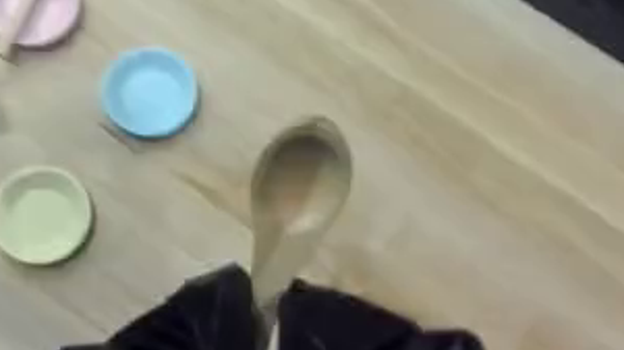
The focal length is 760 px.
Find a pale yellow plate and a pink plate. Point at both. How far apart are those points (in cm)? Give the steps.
Pale yellow plate: at (40, 212), depth ≈ 60.7 cm
Pink plate: at (54, 15), depth ≈ 64.4 cm
Difference in the image plane ≈ 16.8 cm
Depth difference = 64.4 - 60.7 = 3.7 cm
Straight-line distance = √(difference in the image plane² + depth difference²) = √(16.8² + 3.7²) = 17.2 cm
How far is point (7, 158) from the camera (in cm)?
62.0
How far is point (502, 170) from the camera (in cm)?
64.1
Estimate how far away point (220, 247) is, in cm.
61.1
